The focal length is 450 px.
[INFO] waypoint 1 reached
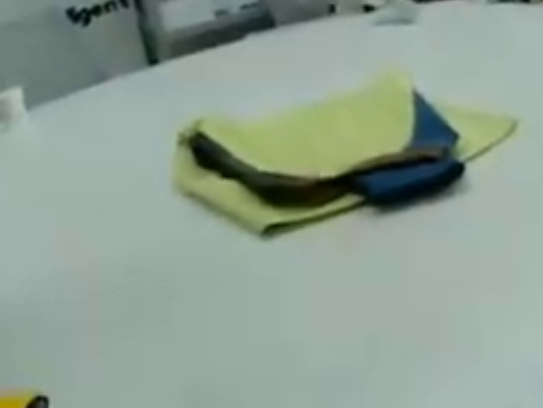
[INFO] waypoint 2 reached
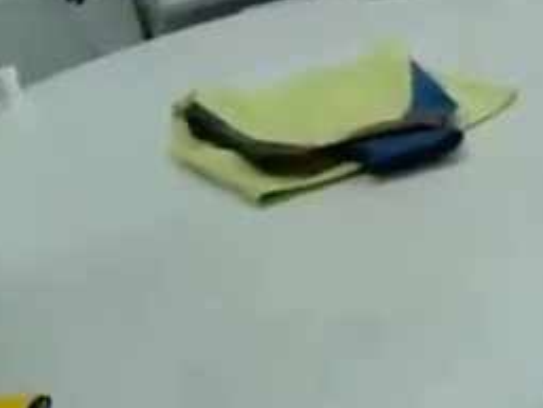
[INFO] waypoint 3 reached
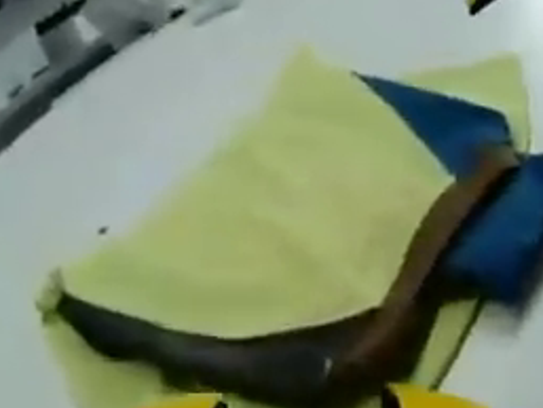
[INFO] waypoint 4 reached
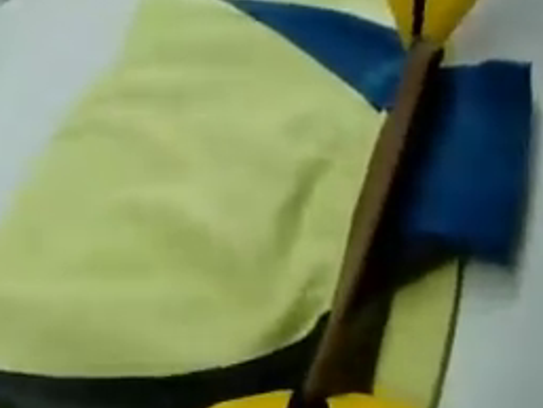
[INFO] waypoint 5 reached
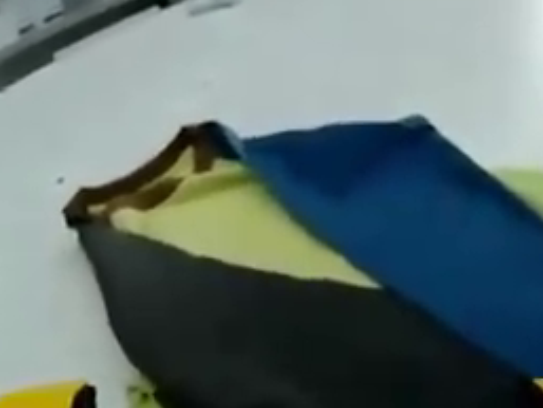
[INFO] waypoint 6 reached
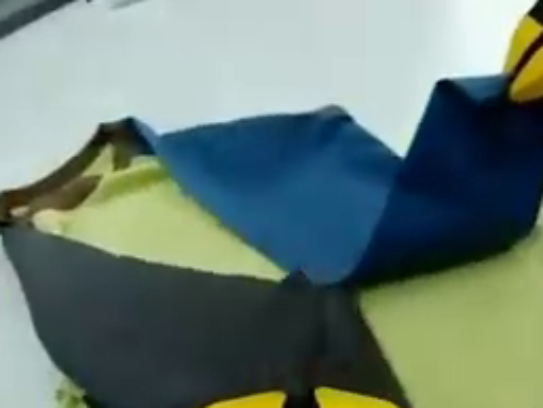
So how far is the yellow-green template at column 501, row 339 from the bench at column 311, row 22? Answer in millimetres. Around 532 millimetres.
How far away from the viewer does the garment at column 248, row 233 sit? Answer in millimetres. Around 293 millimetres.
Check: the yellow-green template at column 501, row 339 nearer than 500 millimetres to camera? Yep.
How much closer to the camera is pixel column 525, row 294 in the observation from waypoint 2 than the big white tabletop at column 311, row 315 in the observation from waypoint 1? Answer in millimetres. 49 millimetres.
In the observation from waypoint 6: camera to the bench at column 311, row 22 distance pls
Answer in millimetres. Around 615 millimetres.
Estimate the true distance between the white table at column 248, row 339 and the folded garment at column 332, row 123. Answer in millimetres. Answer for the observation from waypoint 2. Around 259 millimetres.
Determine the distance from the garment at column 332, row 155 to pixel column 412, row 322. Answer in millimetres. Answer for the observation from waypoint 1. Around 229 millimetres.
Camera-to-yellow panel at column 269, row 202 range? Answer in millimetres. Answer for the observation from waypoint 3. Around 275 millimetres.
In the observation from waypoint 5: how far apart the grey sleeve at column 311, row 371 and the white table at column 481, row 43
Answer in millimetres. Around 502 millimetres.
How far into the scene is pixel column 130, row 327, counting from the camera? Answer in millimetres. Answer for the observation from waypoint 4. Around 149 millimetres.
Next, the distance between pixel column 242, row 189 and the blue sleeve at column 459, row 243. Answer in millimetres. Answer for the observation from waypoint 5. Around 173 millimetres.
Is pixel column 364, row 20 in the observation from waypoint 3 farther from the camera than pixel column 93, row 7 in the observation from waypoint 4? Yep.
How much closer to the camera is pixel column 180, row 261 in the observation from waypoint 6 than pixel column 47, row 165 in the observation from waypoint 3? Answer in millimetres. 272 millimetres.
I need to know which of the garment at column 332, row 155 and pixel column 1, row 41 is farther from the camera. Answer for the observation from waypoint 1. Pixel column 1, row 41.
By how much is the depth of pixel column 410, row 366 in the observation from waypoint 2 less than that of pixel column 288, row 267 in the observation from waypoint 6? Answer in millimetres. 70 millimetres.
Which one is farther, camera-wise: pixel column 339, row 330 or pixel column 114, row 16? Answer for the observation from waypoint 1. Pixel column 114, row 16.
